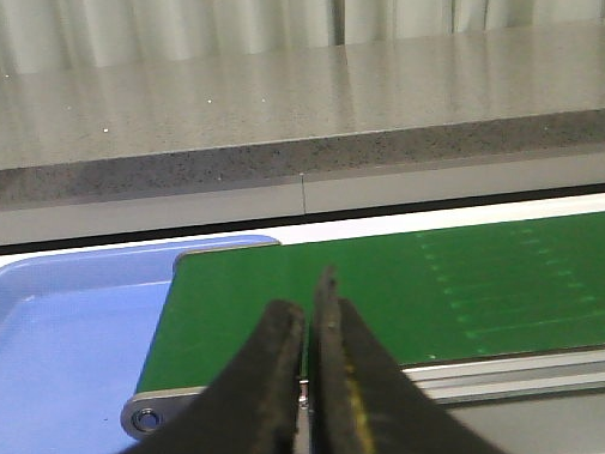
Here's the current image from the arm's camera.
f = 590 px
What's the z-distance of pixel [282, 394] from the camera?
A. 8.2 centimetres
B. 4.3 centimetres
A
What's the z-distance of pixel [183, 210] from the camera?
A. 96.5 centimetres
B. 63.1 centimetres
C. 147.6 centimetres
B
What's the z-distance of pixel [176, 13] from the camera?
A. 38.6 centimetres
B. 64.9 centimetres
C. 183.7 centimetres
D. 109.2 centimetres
D
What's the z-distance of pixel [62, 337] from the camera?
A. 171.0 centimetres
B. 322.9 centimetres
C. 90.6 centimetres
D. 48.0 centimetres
D
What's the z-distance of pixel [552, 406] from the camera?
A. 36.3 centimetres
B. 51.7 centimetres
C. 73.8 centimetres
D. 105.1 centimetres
A
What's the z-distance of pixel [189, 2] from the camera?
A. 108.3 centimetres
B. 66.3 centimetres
A
